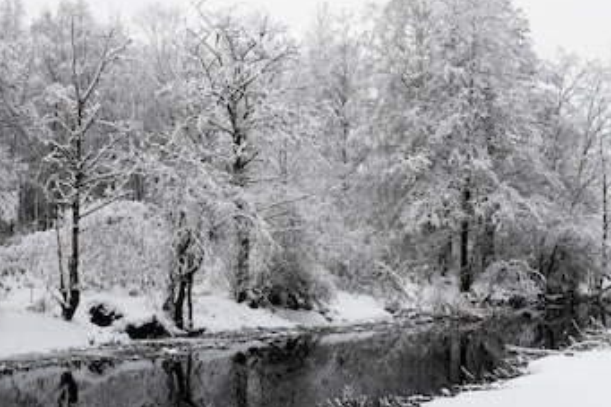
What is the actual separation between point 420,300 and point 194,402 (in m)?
14.6

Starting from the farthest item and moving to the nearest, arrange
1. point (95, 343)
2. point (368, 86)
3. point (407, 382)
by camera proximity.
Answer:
point (368, 86) → point (95, 343) → point (407, 382)

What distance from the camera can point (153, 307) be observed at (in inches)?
809

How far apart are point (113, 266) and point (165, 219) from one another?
1.99 m

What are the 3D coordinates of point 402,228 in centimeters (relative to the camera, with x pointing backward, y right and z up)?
(-2921, 361, -93)

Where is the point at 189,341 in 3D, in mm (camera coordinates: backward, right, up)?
(-19529, -2777, -3325)

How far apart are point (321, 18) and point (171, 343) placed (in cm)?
2941

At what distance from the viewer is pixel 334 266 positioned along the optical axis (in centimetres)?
2742

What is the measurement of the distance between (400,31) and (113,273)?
608 inches

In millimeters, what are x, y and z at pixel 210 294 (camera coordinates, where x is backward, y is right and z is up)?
(-23249, -2703, -2631)

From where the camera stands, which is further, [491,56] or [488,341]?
[491,56]

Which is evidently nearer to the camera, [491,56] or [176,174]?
[176,174]

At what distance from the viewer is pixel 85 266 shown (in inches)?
823

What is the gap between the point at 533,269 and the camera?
29.0 m

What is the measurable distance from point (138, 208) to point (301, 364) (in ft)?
20.9

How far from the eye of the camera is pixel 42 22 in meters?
43.0

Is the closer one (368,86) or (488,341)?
(488,341)

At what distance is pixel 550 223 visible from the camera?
30248 millimetres

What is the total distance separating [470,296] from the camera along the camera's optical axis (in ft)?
91.9

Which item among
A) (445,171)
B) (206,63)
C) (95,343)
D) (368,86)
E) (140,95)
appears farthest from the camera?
(140,95)

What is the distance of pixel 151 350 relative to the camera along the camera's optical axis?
1818 cm

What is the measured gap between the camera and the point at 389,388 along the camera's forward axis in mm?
14169

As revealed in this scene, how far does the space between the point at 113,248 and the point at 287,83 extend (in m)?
8.43
